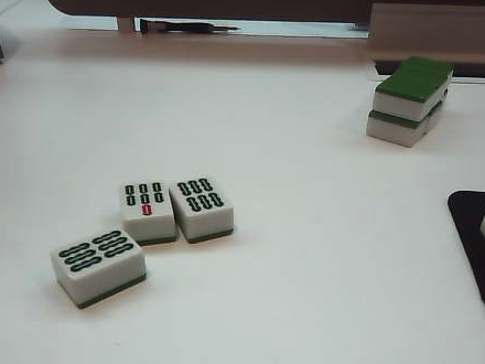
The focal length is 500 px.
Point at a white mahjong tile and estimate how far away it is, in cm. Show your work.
Pixel: (98, 266)
Endpoints: (60, 283), (139, 246)
Size in pixels = √((139 - 60)² + (283 - 246)²) = 87 px
Actual size ≈ 4.8 cm
Distance = focal length · actual size / size in pixels = 500 · 4.8 / 87 = 27.6 cm
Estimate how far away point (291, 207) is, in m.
0.37
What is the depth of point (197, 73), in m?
0.58
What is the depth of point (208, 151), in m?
0.43
